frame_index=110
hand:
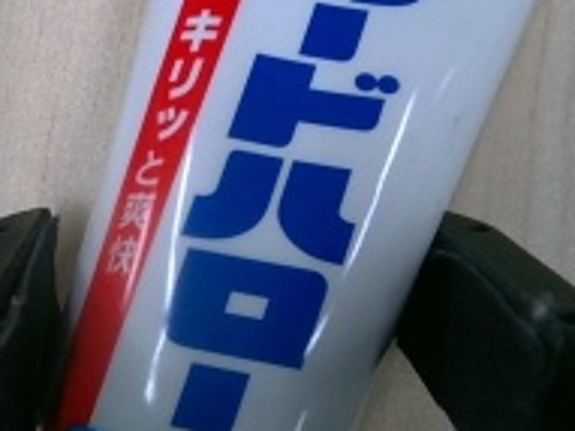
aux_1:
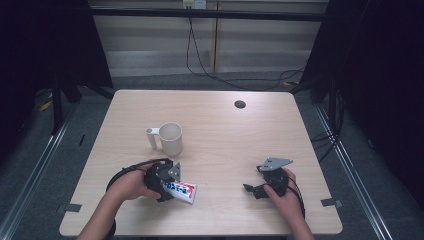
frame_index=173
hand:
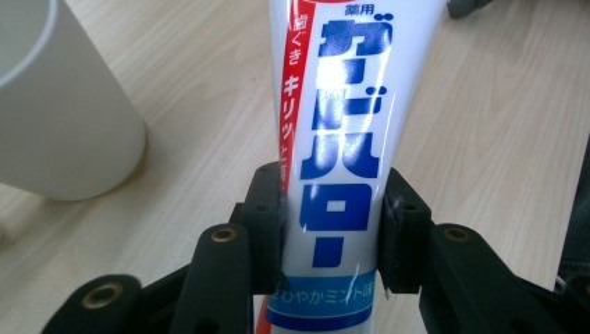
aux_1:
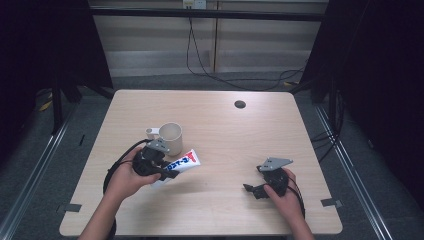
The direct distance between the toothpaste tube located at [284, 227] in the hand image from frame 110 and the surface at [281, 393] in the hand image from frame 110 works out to 0.018 meters.
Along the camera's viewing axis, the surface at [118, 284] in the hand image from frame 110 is 0.073 meters out.
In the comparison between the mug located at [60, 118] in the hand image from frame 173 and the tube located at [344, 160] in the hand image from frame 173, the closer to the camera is the tube.
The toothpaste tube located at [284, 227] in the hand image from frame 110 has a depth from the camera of 0.074 meters.
